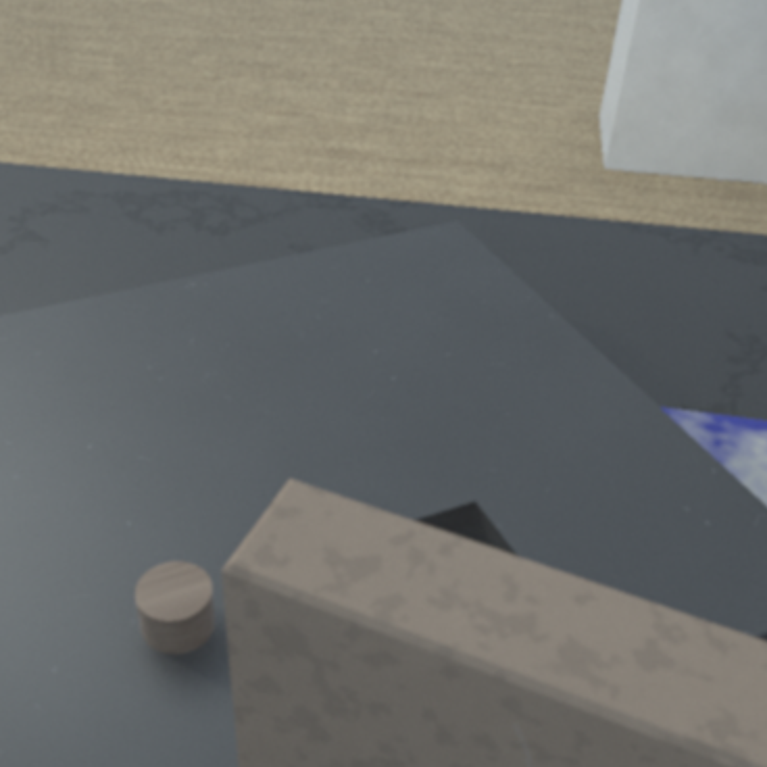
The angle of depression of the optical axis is 38°.
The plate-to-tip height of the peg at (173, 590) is 1.1 cm.
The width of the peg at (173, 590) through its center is 1.6 cm.
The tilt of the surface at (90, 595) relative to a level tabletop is 0°.
